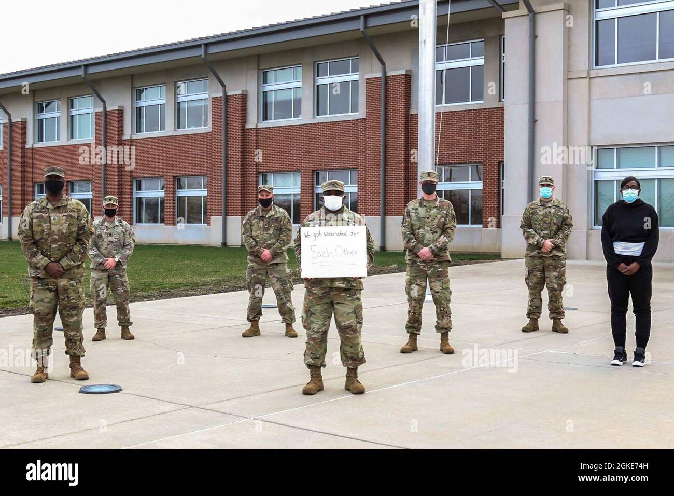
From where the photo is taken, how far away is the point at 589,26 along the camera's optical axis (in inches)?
960

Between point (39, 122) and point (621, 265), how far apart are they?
3968 cm

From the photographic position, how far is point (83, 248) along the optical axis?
27.4ft

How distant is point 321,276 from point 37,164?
38760 millimetres

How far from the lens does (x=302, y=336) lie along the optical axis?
11.1 m

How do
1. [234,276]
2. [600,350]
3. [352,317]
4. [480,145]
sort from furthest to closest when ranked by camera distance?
[480,145] > [234,276] > [600,350] > [352,317]

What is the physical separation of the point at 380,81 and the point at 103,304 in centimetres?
2091

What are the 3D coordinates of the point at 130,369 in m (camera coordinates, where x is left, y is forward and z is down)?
(2.24, 8.78, 1.32)

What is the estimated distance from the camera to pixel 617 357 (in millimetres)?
8742

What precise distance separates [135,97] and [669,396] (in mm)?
34832

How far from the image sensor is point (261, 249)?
11336 millimetres

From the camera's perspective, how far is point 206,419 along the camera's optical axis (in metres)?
6.50

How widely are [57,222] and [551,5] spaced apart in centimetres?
2032

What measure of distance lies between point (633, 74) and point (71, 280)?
64.7 ft

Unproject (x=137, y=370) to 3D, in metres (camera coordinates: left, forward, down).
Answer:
(2.15, 8.71, 1.32)

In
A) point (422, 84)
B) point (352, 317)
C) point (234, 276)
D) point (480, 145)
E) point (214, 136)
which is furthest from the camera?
point (214, 136)

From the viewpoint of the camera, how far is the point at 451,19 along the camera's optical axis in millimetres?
27688

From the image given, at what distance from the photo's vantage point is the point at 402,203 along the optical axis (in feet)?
97.1

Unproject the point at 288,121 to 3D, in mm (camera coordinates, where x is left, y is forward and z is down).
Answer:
(2001, 33062, -5157)

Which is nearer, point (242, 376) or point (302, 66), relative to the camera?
point (242, 376)

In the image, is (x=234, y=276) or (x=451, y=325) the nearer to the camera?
(x=451, y=325)

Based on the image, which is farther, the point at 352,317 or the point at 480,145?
the point at 480,145

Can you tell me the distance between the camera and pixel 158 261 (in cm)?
2547
